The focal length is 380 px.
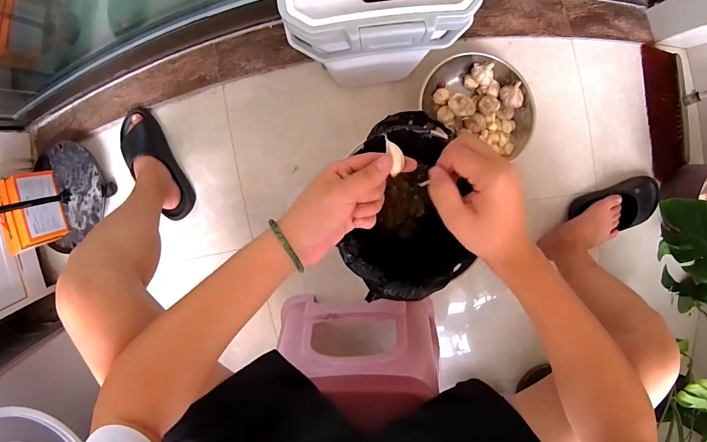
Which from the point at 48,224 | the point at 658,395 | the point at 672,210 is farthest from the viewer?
the point at 48,224

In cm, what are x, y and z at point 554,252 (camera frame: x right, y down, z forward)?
(40.5, 5.5, 69.6)

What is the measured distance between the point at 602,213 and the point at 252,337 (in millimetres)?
837

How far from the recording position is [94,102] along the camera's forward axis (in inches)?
30.24

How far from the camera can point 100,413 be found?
0.28m

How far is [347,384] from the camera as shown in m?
0.54

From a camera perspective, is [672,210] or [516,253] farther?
[672,210]

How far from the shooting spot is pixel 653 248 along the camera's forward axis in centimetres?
79.2

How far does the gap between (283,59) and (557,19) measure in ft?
2.06

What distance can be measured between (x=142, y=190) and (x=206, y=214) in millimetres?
191

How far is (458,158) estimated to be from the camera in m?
0.33

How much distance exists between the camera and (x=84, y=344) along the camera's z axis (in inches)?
12.47

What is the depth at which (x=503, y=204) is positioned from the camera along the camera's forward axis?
0.31m

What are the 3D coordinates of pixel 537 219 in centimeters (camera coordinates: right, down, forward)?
(40.4, -1.1, 77.9)

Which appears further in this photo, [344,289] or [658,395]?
[344,289]

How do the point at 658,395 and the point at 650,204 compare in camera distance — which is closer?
the point at 658,395

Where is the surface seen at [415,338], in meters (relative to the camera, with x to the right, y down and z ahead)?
(0.110, 0.206, 0.650)

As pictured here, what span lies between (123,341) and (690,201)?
0.94 meters

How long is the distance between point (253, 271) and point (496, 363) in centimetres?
81.7

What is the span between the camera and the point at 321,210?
340 millimetres

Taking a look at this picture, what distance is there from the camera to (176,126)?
2.608 ft

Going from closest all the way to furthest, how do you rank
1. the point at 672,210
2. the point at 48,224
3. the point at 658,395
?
the point at 658,395
the point at 672,210
the point at 48,224

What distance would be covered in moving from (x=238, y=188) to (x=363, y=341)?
1.414 feet
